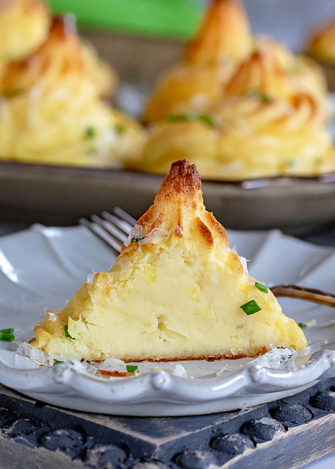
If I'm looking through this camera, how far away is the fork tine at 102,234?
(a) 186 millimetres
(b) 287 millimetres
(b)
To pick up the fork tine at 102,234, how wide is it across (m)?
0.003 metres
